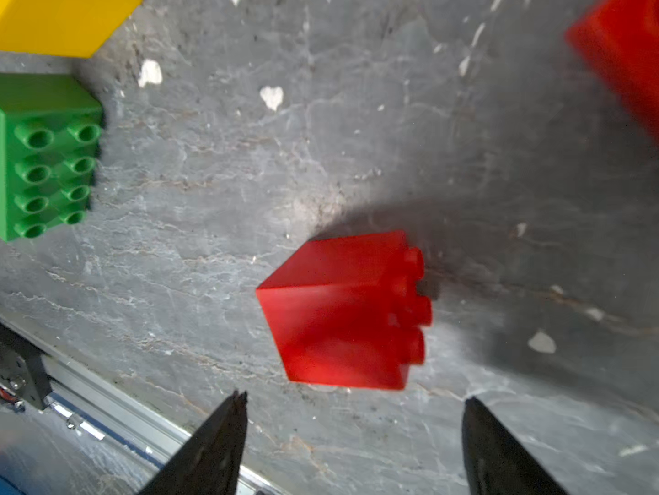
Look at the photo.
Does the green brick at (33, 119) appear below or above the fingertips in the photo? above
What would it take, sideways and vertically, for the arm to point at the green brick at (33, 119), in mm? left 113 mm, then up 74 mm
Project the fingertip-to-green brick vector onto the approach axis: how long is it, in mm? 49 mm
